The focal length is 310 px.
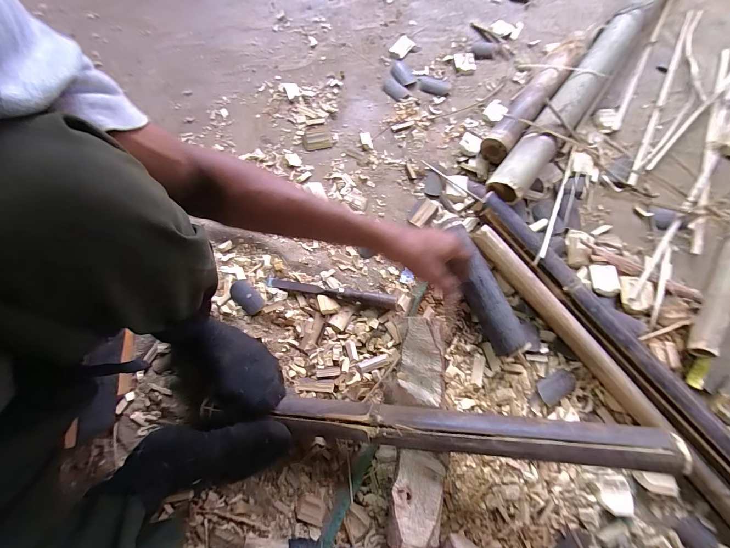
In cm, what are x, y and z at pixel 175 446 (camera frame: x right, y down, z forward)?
(-27.3, 24.8, 44.4)

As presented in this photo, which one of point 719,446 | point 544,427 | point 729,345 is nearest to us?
point 544,427

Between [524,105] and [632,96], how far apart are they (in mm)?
296

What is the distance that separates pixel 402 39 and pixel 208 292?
77.9 centimetres

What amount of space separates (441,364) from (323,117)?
0.57 meters

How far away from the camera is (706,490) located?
1.533 feet

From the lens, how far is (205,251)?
0.24 meters

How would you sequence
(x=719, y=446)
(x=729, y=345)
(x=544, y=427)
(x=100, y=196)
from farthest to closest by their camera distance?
(x=729, y=345)
(x=719, y=446)
(x=544, y=427)
(x=100, y=196)

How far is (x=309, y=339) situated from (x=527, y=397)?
388mm

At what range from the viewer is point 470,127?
68.5 centimetres

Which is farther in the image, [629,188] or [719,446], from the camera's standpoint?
[629,188]

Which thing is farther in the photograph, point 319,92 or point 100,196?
point 319,92

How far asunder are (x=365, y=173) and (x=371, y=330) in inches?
13.08

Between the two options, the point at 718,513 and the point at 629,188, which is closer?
the point at 718,513

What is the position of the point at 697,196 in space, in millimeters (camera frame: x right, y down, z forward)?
(666, -154, 616)

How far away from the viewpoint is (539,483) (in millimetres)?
494

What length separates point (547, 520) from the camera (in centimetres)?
48.0

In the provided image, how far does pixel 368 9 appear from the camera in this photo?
2.577ft

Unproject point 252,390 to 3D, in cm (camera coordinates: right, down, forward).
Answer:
(-16.8, 17.5, 46.2)

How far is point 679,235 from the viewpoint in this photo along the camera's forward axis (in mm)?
615

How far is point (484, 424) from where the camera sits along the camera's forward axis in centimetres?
42.7

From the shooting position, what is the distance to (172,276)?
219 millimetres

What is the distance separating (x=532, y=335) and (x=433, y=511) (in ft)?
1.05
